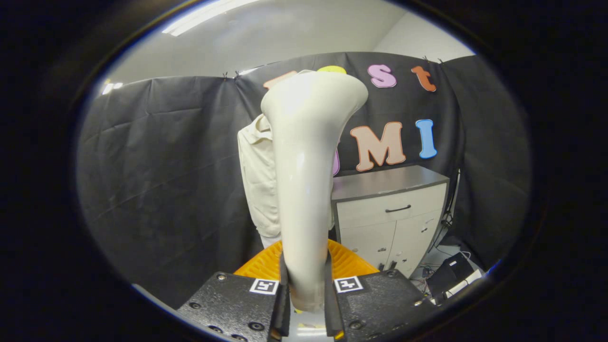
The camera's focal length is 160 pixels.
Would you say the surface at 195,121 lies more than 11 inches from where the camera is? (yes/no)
yes

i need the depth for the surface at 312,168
3.5 inches

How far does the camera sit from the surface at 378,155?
33.8 inches

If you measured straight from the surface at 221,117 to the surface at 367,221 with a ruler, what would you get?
41.2 inches

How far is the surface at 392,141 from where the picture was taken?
32.7 inches

